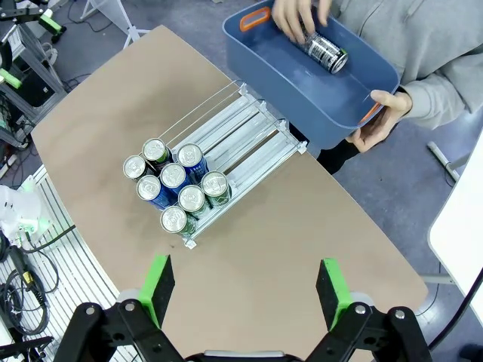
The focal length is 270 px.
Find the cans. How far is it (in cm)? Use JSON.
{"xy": [174, 189], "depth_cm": 52.1}
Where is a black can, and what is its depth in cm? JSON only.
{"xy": [324, 49], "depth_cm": 45.5}
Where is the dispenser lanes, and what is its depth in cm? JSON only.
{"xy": [241, 128], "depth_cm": 69.0}
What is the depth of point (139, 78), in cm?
74.4
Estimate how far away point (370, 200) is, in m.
1.59
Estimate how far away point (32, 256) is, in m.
0.74
